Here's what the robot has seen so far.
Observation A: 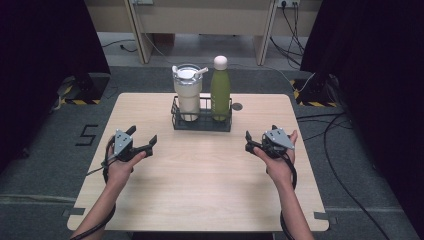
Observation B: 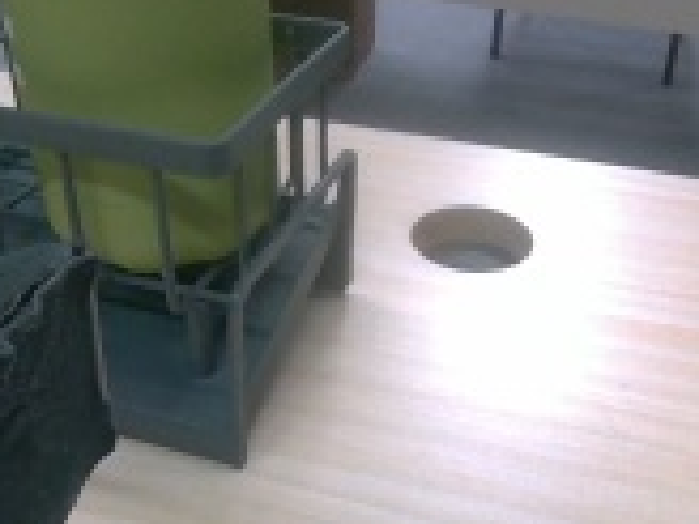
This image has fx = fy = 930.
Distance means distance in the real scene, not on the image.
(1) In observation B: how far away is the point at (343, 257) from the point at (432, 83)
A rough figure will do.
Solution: approx. 1759mm
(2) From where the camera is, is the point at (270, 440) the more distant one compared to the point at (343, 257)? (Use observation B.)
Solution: no
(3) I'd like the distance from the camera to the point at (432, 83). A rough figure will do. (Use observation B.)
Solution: approx. 2040mm
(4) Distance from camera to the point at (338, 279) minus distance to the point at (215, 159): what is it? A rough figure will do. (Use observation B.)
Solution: approx. 123mm
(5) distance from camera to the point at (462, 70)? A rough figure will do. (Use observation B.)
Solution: approx. 2090mm
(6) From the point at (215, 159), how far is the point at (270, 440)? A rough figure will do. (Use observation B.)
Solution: approx. 100mm
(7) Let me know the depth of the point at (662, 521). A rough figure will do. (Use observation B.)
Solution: approx. 258mm
